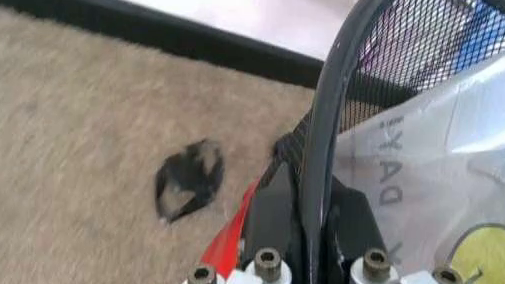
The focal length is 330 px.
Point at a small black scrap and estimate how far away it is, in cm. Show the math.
Location: (190, 174)
Edges: (155, 195), (223, 163)
Size in pixels = sqrt((223 - 155)^2 + (195 - 163)^2) = 75 px
True size: about 9.0 cm
Distance = focal length * true size / size in pixels = 330 * 9.0 / 75 = 39.6 cm
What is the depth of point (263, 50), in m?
0.45
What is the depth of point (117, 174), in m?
0.36
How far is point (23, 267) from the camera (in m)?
0.30
